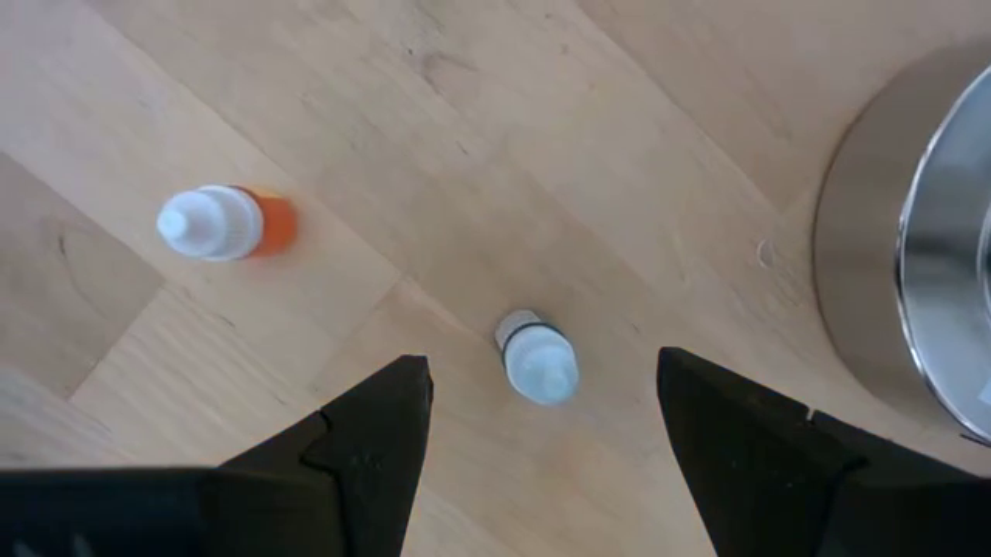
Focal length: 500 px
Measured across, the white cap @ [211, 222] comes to 0.6 in.
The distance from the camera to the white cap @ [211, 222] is 4.2 in.
